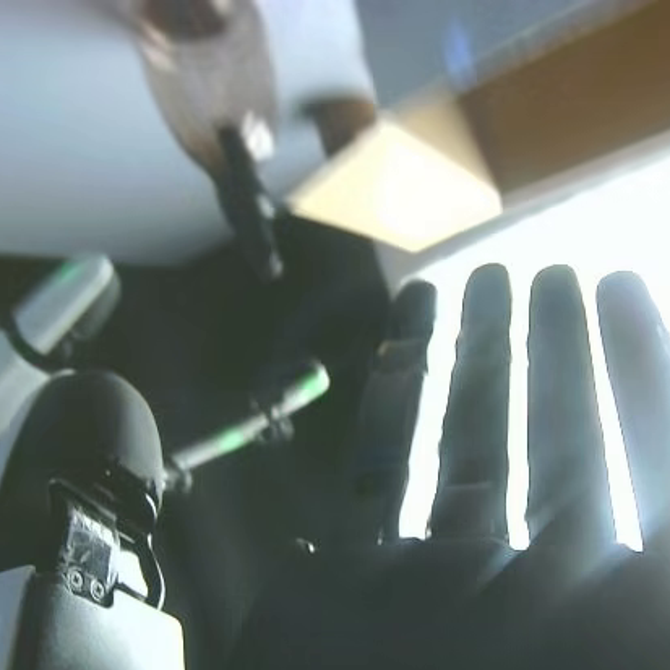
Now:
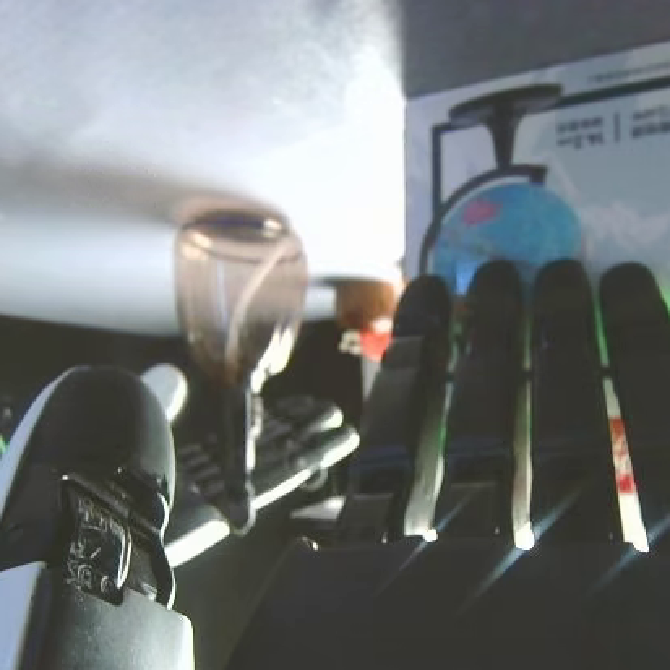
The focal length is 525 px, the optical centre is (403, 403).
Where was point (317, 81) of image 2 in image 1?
out of view
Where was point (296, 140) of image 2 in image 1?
out of view
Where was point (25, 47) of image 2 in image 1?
out of view
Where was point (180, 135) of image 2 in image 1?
out of view
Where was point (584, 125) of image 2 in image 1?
out of view
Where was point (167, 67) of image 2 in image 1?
out of view
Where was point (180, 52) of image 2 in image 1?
out of view
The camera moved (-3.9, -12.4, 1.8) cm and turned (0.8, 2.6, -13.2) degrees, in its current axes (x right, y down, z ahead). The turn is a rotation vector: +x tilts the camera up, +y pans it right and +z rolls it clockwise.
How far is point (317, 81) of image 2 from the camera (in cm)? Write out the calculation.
Same point in image 1: out of view, so can't triangulate
Depth ≈ 15.6 cm
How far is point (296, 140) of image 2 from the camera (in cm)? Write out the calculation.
Same point in image 1: out of view, so can't triangulate
Depth ≈ 19.2 cm
